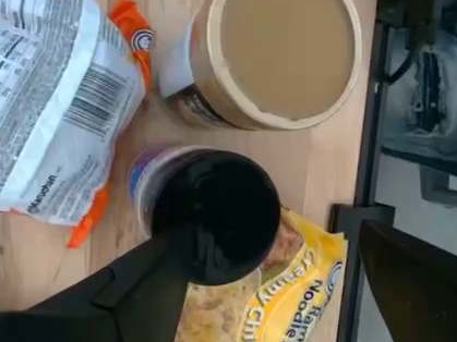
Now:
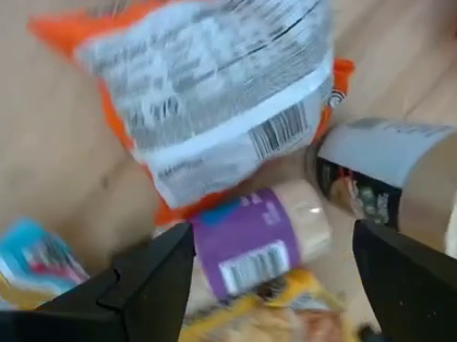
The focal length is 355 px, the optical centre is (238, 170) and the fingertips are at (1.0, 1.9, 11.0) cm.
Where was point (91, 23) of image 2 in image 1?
out of view
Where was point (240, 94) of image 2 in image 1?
[27, 95]
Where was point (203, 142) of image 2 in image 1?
[32, 156]
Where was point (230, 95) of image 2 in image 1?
[18, 101]
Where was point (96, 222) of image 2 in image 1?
[21, 286]
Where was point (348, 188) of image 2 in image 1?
[187, 110]
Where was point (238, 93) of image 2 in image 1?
[24, 95]
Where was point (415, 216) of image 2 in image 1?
[214, 98]
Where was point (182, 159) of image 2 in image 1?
[35, 185]
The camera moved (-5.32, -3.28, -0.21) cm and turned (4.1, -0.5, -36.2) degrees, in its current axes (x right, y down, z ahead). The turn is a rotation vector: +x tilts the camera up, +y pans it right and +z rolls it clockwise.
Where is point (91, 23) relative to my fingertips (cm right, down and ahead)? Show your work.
In image 1: out of view, so can't triangulate
Depth by eye ≈ 12.8 cm
Right of the camera = (x - centre x) × depth / focal length = (91 - 238) × 12.8 / 355 = -5.3 cm
Down from the camera = (y - centre y) × depth / focal length = (23 - 170) × 12.8 / 355 = -5.3 cm
Offset = (right, down, depth) - fingertips = (-5.3, -5.3, 12.8) - (1.0, 1.9, 11.0) = (-6.3, -7.2, 1.8) cm
Between the fingers? no
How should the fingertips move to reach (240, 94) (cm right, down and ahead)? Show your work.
In image 1: (27, 95)
Lens distortion: small
With the camera's turn undone = (27, 95) rotated by (-4.1, 0.5, 36.2) degrees = (111, 14)
Parallax in x = 111 - 240 = -129 px
Pixels from centre = 111 - 238 = -127 px
Depth = (focal length × move right - pixels from centre × move ahead) / parallax = (355 × (-5.32) - (-127) × (-0.21)) / (-129) = (-1888.6 - 26.67) / (-129) = -1915.27 / (-129) = 14.8 cm
Right of the camera = (x - centre x) × depth / focal length = (240 - 238) × 14.8 / 355 = 0.1 cm
Down from the camera = (y - centre y) × depth / focal length = (94 - 170) × 14.8 / 355 = -3.2 cm
Offset = (right, down, depth) - fingertips = (0.1, -3.2, 14.8) - (1.0, 1.9, 11.0) = (-0.9, -5.1, 3.8) cm
Between the fingers? no
